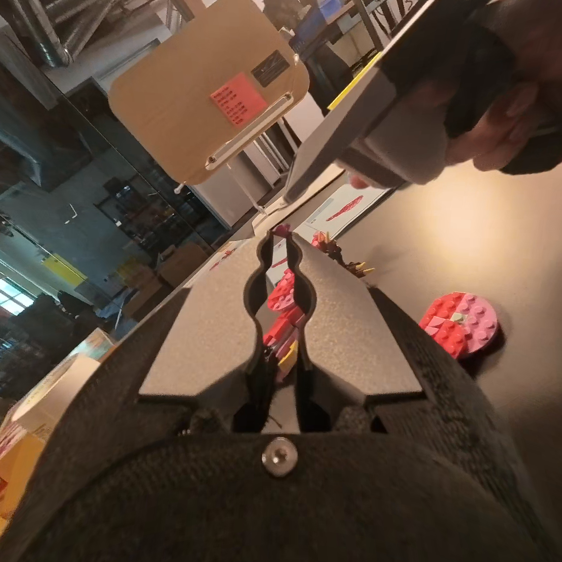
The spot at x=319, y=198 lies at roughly 0.512 m from the camera.
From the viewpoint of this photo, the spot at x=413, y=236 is 0.261 m away.
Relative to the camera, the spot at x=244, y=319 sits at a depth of 0.084 m.
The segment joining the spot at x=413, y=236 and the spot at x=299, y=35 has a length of 2.616 m.
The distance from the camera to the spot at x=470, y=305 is 0.170 m.
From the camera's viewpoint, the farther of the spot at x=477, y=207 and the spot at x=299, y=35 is the spot at x=299, y=35.
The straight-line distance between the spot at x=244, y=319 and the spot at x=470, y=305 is 0.151 m.
